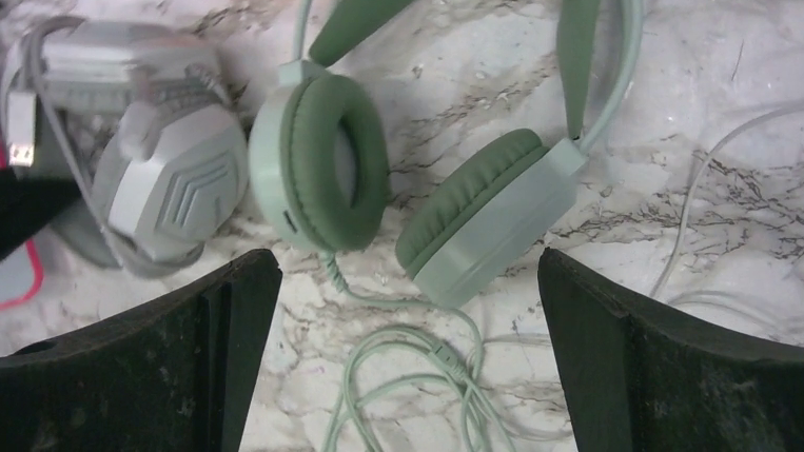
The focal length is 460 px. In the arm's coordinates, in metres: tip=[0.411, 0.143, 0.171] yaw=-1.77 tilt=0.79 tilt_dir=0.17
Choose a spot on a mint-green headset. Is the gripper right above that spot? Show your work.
Mint-green headset: pixel (331, 163)
Spot straight below the gripper: (454, 227)
Gap right in the image ≈ -0.068 m
Gap up in the image ≈ 0.027 m
Image right, in the arm's axes = (cos(yaw), sin(yaw)) = (cos(-1.77), sin(-1.77)) = (-0.198, -0.980)
Image up, in the arm's axes = (-sin(yaw), cos(yaw)) = (0.980, -0.198)
Move = gap right × image right + gap up × image up = -0.068 × (-0.198, -0.980) + 0.027 × (0.980, -0.198) = (0.040, 0.061) m
Target = tip + move = (0.411, 0.143) + (0.040, 0.061) = (0.451, 0.204) m
Length of the move = √(0.040² + 0.061²) = 0.073 m
Lined up (within 0.02 m)? 0.073 ≥ 0.02, so no
